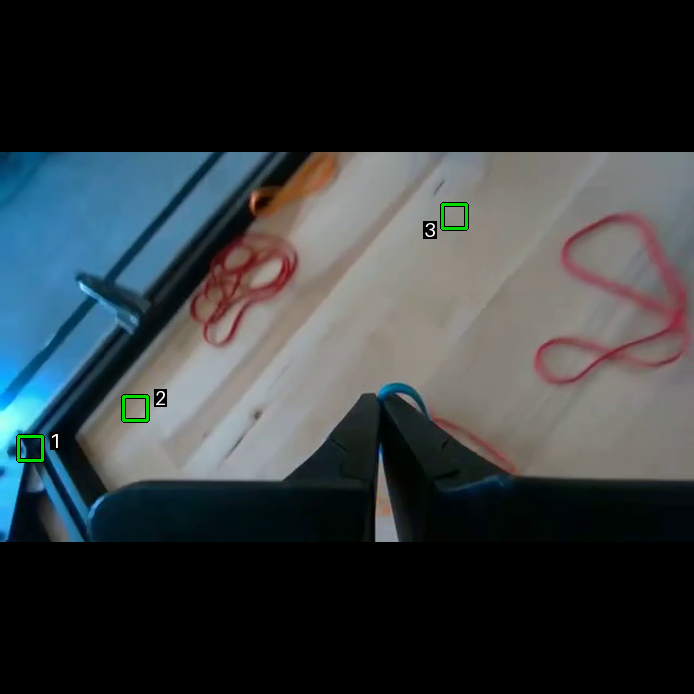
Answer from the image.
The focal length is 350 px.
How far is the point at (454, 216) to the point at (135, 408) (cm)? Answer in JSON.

{"answer_cm": 26.7}

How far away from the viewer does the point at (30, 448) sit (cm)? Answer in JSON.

{"answer_cm": 25.3}

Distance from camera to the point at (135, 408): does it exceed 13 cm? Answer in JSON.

{"answer": true}

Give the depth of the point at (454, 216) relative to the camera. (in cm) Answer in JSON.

{"answer_cm": 23.0}

